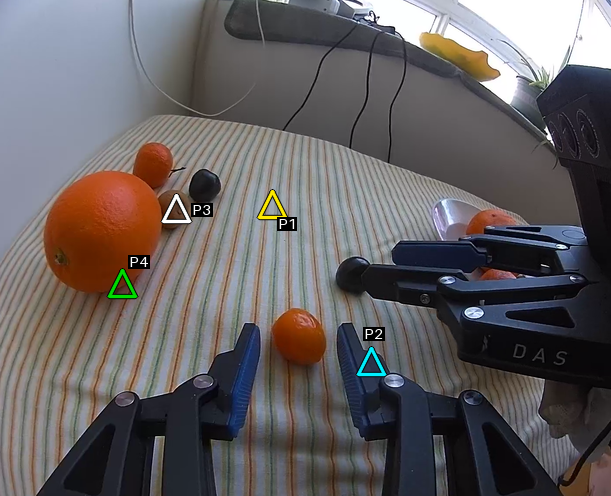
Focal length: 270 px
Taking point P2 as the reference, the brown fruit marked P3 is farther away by 3.0 in.
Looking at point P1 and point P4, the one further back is point P1.
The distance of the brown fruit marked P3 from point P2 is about 5.9 in.
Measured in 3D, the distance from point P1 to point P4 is 5.3 in.
